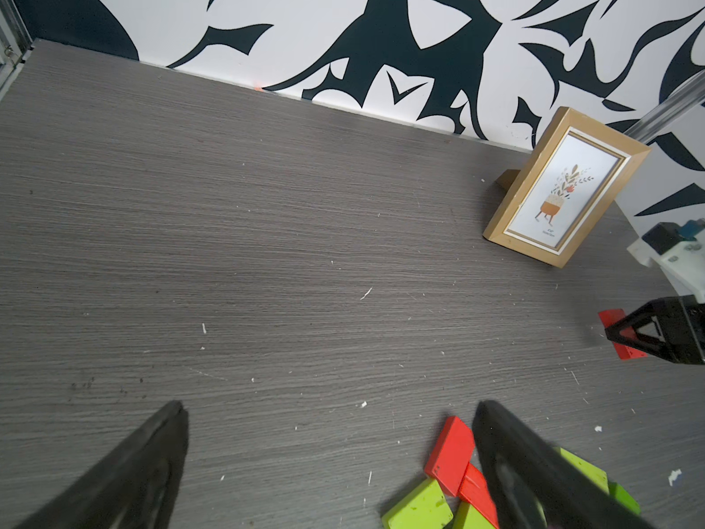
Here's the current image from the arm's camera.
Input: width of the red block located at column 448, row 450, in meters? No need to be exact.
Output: around 0.04 m
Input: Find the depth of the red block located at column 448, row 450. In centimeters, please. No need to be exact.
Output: around 29 cm
